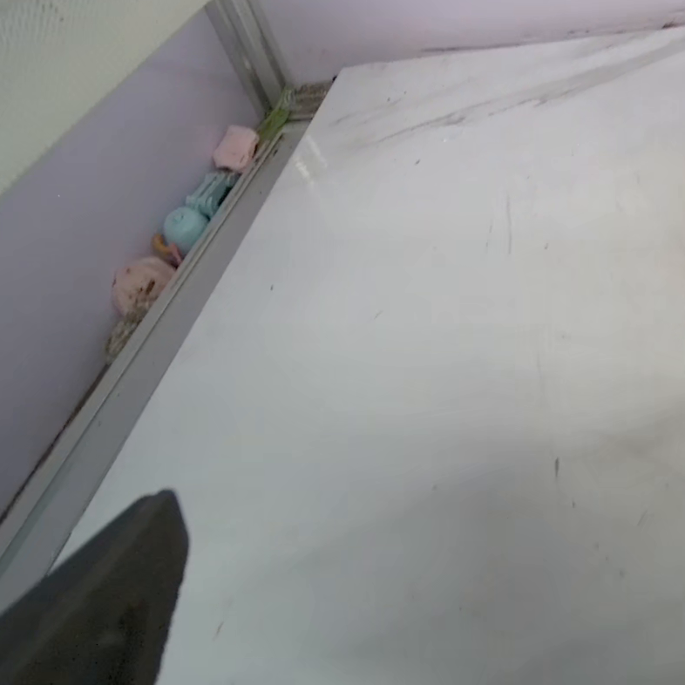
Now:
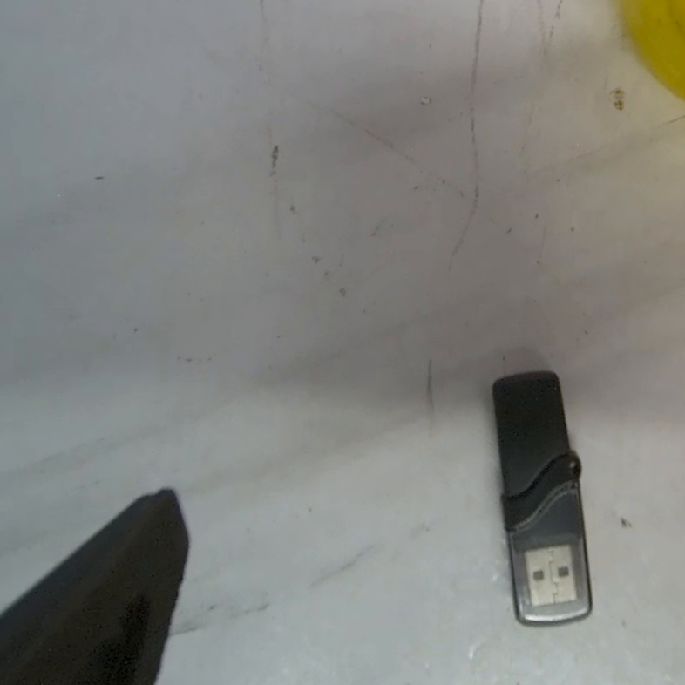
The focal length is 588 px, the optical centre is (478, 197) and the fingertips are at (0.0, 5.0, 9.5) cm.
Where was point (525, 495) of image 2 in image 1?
out of view
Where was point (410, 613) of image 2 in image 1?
out of view
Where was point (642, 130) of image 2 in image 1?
out of view
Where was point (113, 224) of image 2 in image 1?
[444, 521]
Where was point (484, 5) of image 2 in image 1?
out of view
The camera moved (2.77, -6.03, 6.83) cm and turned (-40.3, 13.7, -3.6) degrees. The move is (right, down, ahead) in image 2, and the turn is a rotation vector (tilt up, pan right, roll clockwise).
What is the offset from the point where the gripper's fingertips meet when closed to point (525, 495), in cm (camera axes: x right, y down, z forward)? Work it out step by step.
Match in image 1: out of view, so can't triangulate
Estimated depth ≈ 14.3 cm
Right of the camera ≈ 1.2 cm
Down from the camera ≈ 6.8 cm
From the fingertips = (right, down, depth) - fingertips = (1.2, 6.8, 14.3) - (0.0, 5.0, 9.5) = (1.2, 1.8, 4.8) cm
Between the fingers? no
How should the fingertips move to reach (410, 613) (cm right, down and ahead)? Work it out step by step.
Match in image 1: out of view, so can't triangulate
Estimated depth ≈ 14.4 cm
Right of the camera ≈ -1.6 cm
Down from the camera ≈ 9.6 cm
From the fingertips = (right, down, depth) - fingertips = (-1.6, 9.6, 14.4) - (0.0, 5.0, 9.5) = (-1.6, 4.6, 4.9) cm
Between the fingers? no
